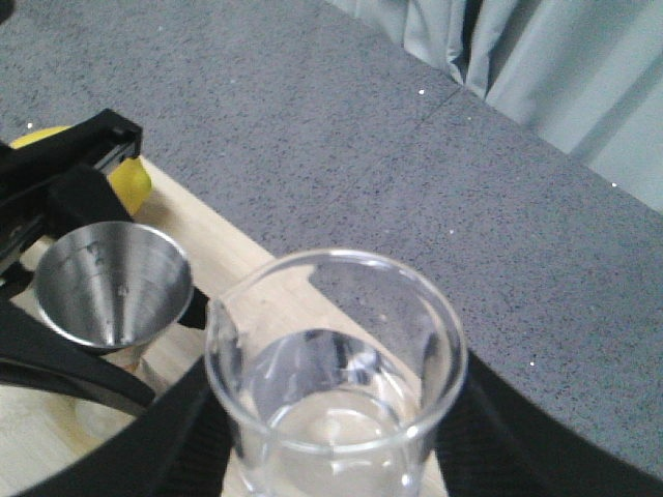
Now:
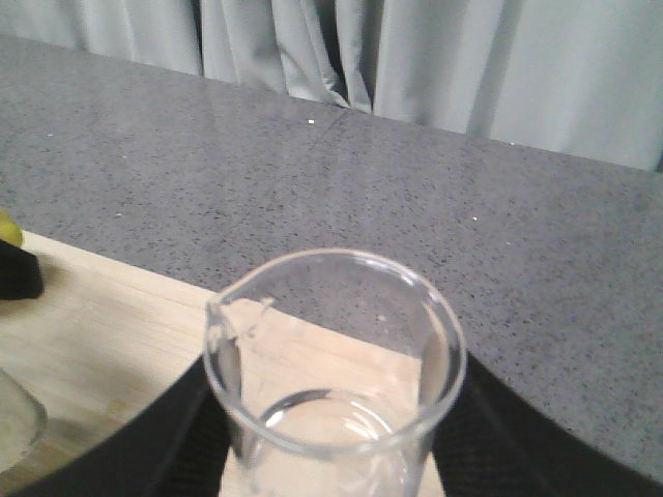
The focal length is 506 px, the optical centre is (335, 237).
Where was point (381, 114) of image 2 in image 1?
[493, 104]
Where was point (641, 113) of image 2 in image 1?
out of view
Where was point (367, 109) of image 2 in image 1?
[480, 93]
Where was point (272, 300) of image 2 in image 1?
moved
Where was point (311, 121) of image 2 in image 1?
[421, 91]
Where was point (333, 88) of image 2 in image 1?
[454, 61]
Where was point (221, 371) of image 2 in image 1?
on the gripper
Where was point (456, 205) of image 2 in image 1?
[543, 243]
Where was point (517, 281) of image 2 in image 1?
[580, 348]
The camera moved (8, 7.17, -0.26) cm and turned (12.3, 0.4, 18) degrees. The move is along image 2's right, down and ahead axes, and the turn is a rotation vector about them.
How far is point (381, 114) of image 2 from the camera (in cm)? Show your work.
In image 1: (493, 104)
Lens distortion: small
Corrected for the turn = (493, 104) rotated by (-12.3, -0.4, -18) degrees = (453, 175)
Shift in x = 453 - 381 = 72 px
Pixels from centre = 453 - 335 = 118 px
Depth = (focal length * move right - pixels from centre * move ahead) / shift = (506 * 8 - 118 * (-0.26)) / 72 = (4048 - (-30.68)) / 72 = 4078.68 / 72 = 56.6 cm
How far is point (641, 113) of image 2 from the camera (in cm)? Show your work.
In image 1: out of view, so can't triangulate
Depth by eye ~ 47.2 cm
